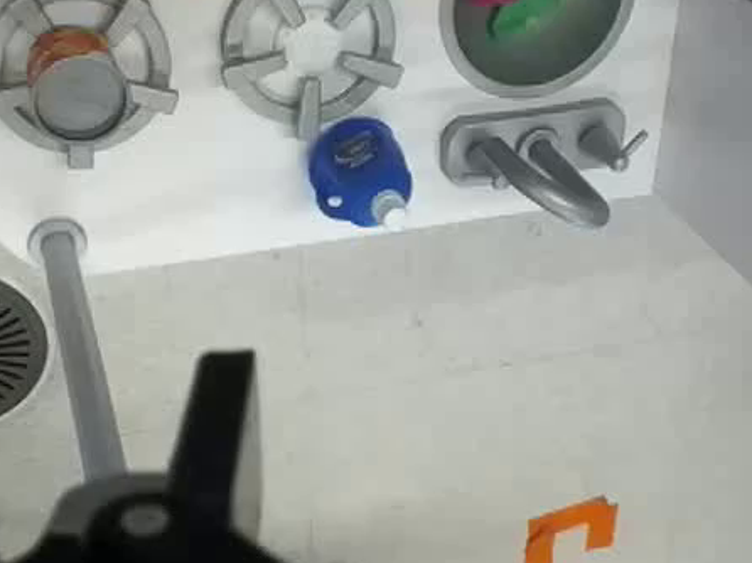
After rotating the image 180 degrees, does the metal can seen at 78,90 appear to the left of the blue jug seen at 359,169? no
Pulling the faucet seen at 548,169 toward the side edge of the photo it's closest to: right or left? right
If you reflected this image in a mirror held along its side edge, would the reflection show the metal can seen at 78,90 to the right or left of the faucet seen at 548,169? right
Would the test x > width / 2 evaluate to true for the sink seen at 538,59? yes
